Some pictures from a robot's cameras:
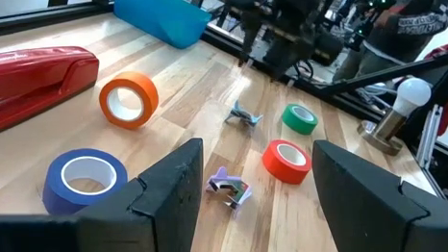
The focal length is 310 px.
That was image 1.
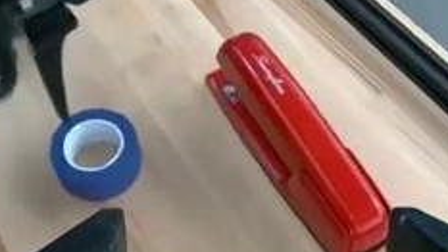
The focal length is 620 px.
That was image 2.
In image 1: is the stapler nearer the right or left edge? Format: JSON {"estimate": "left"}
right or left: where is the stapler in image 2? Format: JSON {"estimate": "right"}
